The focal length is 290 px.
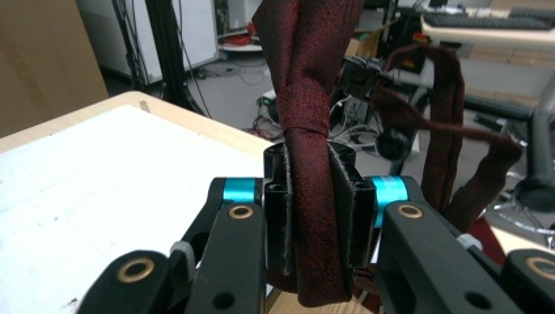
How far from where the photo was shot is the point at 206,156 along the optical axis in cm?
40.3

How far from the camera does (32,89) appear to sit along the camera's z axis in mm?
1459

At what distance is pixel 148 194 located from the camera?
1.113 ft

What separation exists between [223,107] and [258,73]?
672 mm

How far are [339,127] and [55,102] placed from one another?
1.61 meters

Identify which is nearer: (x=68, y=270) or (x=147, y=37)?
(x=68, y=270)

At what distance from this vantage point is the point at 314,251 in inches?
3.43

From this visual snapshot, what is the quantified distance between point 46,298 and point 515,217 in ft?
4.62

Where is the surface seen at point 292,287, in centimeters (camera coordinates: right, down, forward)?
(0.5, 4.4, 9.6)

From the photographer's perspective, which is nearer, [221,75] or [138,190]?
[138,190]

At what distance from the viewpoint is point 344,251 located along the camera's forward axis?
3.27 inches

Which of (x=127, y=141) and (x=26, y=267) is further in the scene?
(x=127, y=141)

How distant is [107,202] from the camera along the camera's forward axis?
1.079 ft

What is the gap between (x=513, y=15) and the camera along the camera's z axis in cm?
120.5

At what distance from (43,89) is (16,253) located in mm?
1635

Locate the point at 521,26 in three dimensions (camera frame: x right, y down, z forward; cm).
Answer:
(91.4, -48.6, 105.9)

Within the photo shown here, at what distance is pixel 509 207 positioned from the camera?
3.733 feet
